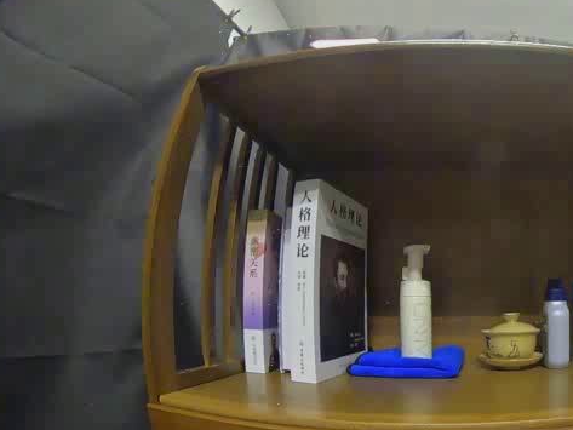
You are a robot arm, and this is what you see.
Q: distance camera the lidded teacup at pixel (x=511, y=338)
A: approx. 42.5 centimetres
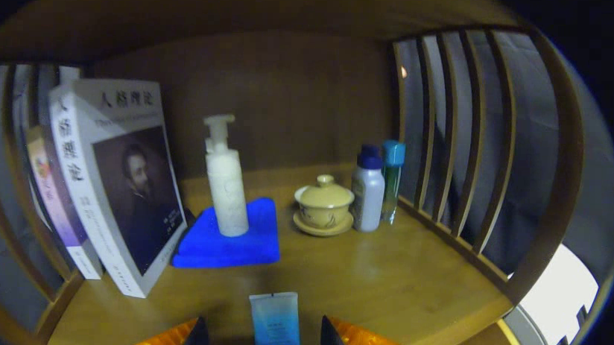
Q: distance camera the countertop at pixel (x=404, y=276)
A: approx. 24.8 centimetres
